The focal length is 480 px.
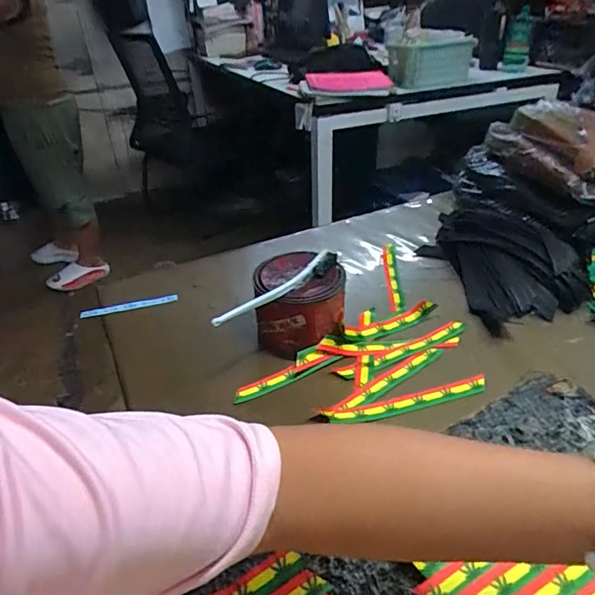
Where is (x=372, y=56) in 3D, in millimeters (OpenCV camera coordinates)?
(283, -914, 1804)

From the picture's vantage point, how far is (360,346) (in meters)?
0.553

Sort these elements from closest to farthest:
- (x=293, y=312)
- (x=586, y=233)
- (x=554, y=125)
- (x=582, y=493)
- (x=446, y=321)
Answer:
(x=582, y=493), (x=293, y=312), (x=446, y=321), (x=586, y=233), (x=554, y=125)

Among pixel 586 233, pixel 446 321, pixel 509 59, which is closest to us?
pixel 446 321

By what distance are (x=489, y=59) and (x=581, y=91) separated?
4.001ft

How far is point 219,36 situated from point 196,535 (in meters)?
2.473

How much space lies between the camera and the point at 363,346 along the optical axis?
55.4cm

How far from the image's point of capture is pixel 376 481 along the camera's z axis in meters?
0.247

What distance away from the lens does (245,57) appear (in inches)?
94.90

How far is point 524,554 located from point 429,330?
1.176 ft

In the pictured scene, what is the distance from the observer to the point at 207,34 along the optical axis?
2.317 m

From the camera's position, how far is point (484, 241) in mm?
684

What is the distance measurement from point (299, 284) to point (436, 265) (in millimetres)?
279

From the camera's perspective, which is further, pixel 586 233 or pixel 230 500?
pixel 586 233

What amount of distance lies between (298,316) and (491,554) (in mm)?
305

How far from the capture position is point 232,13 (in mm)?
2204

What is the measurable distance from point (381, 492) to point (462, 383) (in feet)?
0.979

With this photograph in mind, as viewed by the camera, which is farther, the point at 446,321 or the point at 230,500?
the point at 446,321

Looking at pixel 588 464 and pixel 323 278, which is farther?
pixel 323 278

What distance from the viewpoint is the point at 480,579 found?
0.337 meters

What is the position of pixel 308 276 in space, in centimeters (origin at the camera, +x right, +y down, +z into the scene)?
(1.2, -2.4, 53.3)

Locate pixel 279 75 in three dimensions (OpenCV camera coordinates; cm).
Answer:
(-7.2, -89.5, 191.6)

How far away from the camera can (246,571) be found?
347 mm
